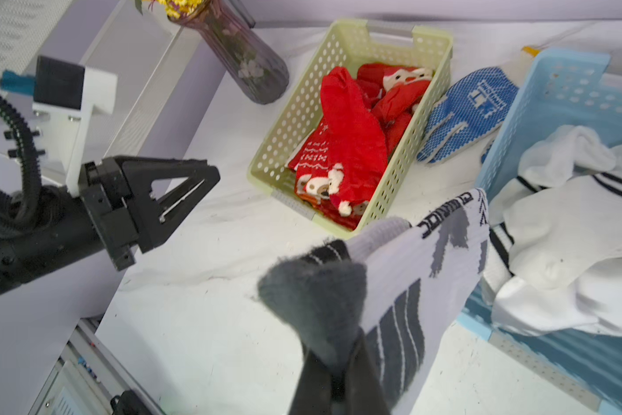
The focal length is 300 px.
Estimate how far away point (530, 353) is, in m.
0.25
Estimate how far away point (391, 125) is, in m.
0.43
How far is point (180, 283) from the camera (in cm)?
53.7
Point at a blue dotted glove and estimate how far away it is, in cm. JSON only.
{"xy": [467, 113], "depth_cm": 43.0}
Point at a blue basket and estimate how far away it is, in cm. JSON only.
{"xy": [572, 65], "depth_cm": 32.5}
